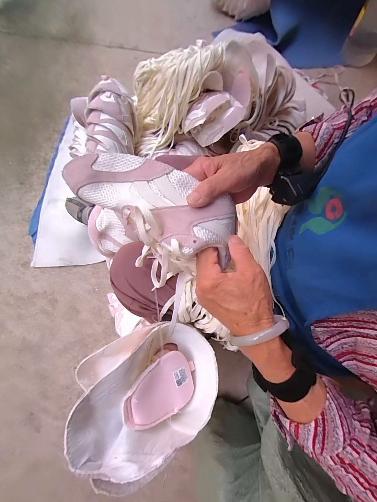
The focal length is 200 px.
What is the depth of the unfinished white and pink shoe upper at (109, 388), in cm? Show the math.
Endpoints: (135, 330), (134, 491)
Real span ≈ 25.0 cm
Span in the image = √((135 - 134)² + (491 - 330)²) = 161 px
Depth = focal length · real span / span in the image = 200 · 25.0 / 161 = 31.1 cm
